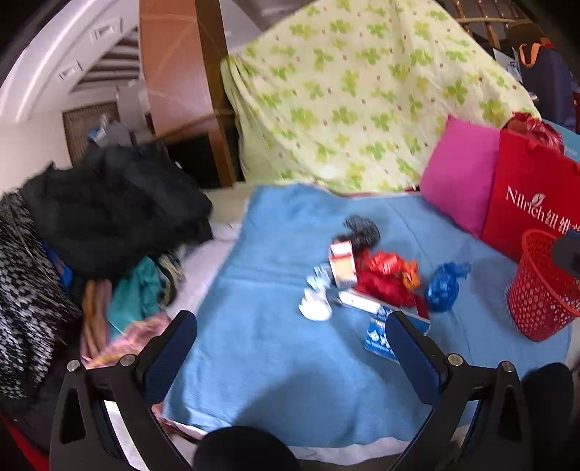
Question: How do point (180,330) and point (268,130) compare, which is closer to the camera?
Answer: Point (180,330).

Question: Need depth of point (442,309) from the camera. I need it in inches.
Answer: Roughly 12.7 inches.

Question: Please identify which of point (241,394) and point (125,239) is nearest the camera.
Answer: Point (241,394).

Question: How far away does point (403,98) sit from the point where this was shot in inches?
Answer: Roughly 30.4 inches.

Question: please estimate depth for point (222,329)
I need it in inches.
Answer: Roughly 16.0 inches.

